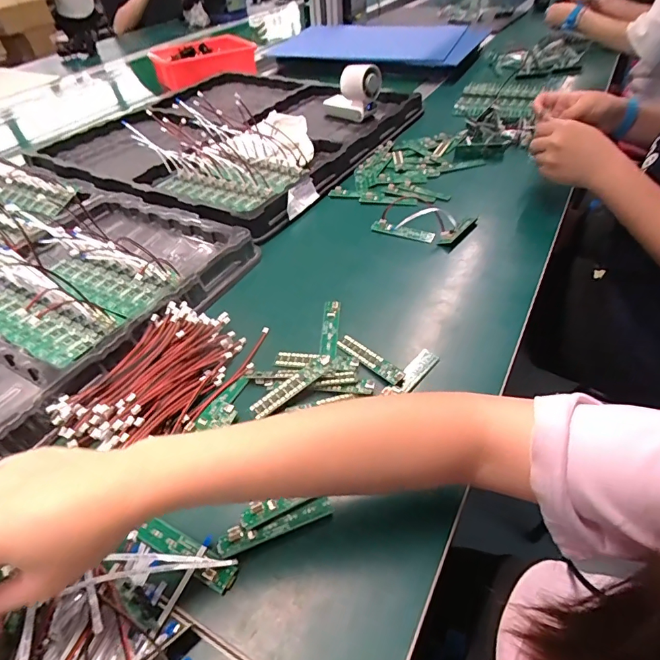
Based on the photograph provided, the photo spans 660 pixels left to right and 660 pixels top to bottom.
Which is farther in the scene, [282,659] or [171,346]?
[171,346]

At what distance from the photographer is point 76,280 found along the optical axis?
0.539m

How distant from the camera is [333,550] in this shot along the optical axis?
309 mm

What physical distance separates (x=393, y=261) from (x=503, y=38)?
3.897ft

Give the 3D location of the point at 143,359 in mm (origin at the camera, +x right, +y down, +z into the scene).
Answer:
(-176, 28, 417)

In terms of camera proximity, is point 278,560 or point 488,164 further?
point 488,164

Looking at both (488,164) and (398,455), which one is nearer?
(398,455)

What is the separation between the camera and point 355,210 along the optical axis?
0.641 m

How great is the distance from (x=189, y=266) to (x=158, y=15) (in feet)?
5.031

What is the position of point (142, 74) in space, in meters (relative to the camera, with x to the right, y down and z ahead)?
(-0.748, -1.022, 1.763)

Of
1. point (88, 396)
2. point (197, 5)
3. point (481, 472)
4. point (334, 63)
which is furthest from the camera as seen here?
point (197, 5)

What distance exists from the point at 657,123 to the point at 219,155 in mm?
670

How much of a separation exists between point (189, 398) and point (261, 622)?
0.191m

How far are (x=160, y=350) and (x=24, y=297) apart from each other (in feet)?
0.711

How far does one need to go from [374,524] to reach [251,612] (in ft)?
0.324

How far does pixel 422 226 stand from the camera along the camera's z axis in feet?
1.875

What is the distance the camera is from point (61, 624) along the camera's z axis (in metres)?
0.287

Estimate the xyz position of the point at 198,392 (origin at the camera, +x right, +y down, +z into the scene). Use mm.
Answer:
(-121, 57, 406)

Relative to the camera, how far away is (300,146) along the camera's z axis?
2.480 feet

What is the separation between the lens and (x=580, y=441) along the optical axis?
0.767ft

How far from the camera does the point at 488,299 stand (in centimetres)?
48.7

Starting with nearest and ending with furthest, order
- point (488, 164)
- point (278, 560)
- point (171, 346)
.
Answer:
point (278, 560), point (171, 346), point (488, 164)

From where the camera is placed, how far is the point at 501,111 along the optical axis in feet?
2.826
